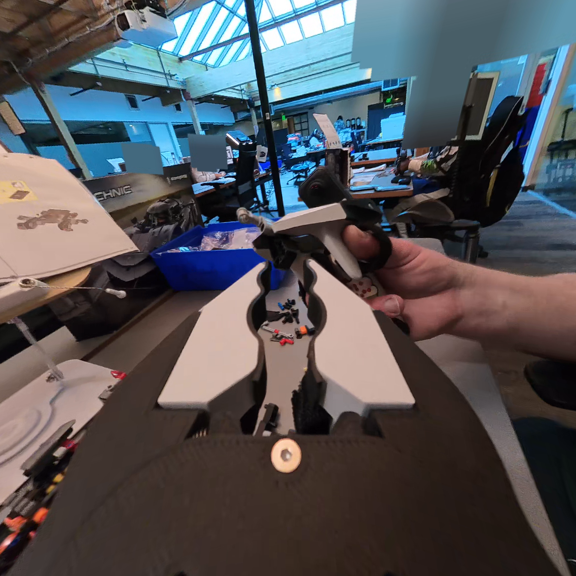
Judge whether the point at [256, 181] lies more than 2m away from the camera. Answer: Yes.
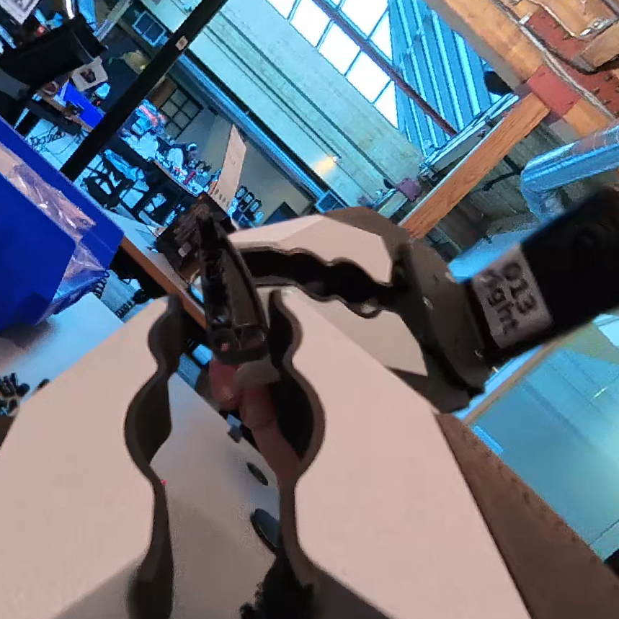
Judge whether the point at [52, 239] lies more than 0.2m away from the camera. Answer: Yes.
